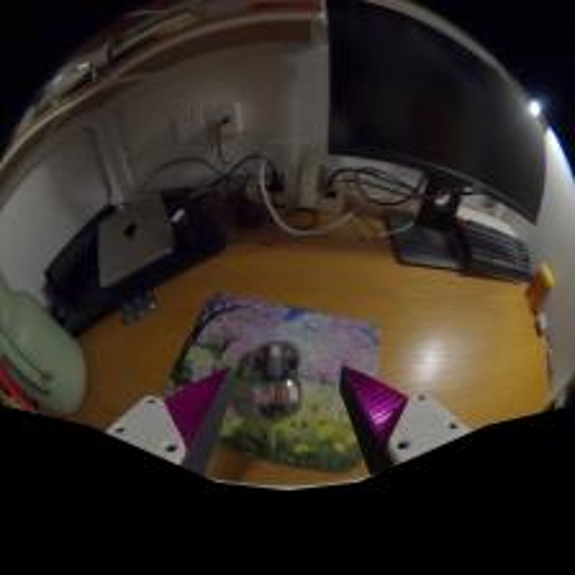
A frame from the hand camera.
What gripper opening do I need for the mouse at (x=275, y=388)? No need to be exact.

About 5 cm

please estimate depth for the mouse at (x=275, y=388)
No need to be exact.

About 22 cm

